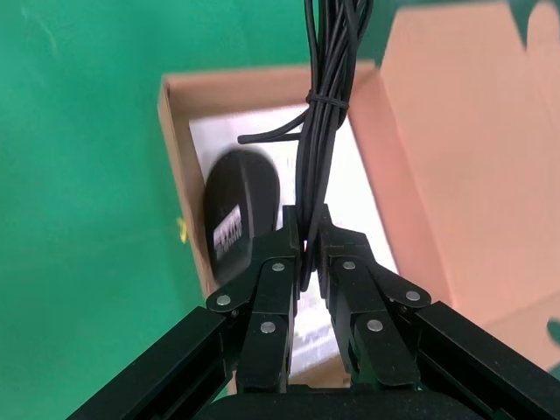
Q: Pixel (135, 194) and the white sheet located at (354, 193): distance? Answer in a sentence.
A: I get 18.3cm.
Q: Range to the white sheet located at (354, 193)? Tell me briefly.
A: 34.1cm.
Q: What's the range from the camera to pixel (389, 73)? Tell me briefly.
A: About 32.3cm from the camera.
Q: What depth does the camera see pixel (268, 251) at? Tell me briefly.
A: Roughly 12.7cm.
